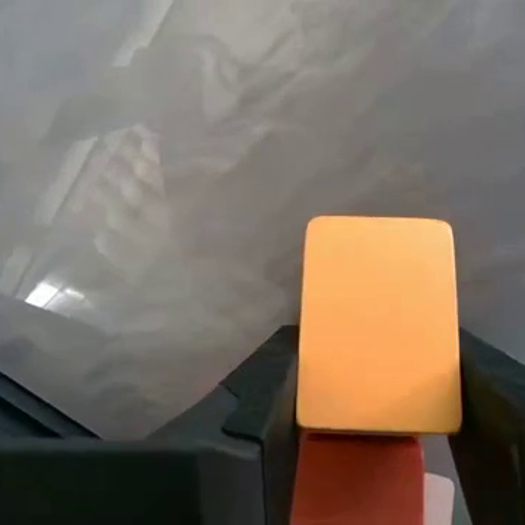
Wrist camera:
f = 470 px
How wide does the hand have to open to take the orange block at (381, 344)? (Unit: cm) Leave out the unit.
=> 2.8
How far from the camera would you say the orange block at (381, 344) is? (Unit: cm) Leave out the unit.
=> 8.5
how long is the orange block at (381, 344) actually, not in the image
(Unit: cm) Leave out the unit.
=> 4.0
